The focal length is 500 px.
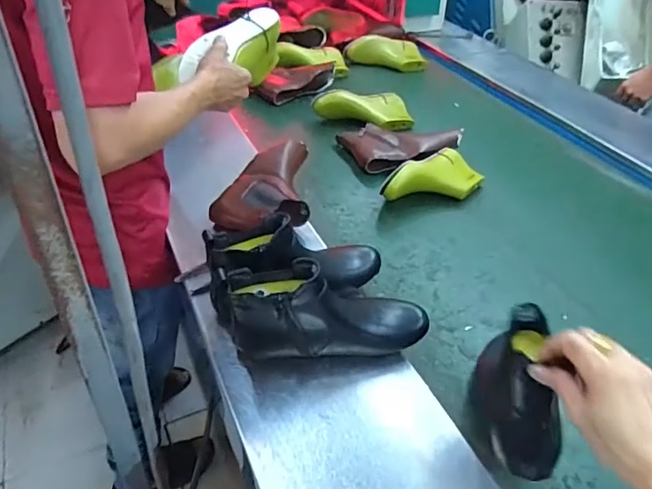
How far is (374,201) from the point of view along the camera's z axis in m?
0.986

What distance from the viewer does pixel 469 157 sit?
1.160 metres

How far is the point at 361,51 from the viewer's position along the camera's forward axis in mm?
1503

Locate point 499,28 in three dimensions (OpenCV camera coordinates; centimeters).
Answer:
(72.4, -89.8, 209.3)

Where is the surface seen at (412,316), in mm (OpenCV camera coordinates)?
(111, 92, 646)

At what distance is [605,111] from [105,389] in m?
1.517

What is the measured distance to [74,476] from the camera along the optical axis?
125.5 centimetres

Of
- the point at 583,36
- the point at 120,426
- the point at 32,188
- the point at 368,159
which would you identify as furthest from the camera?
the point at 583,36

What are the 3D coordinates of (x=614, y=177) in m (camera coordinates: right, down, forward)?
(0.626, -0.145, 1.092)

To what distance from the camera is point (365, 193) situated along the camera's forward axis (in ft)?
3.282

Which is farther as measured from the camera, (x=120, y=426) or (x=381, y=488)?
(x=120, y=426)

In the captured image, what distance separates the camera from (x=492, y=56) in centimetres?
166.0

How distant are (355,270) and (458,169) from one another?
16.58 inches

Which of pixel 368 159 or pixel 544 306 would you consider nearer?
pixel 544 306

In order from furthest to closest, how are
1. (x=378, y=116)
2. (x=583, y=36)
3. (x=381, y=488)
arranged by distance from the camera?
1. (x=583, y=36)
2. (x=378, y=116)
3. (x=381, y=488)

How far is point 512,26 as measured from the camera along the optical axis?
2.034 m

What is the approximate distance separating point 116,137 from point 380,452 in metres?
0.460

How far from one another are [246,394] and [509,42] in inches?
75.84

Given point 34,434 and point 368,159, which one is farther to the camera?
point 34,434

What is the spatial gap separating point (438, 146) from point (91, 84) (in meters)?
0.725

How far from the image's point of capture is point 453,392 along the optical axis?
648 mm

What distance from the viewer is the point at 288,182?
889 millimetres

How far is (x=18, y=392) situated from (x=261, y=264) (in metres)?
1.234
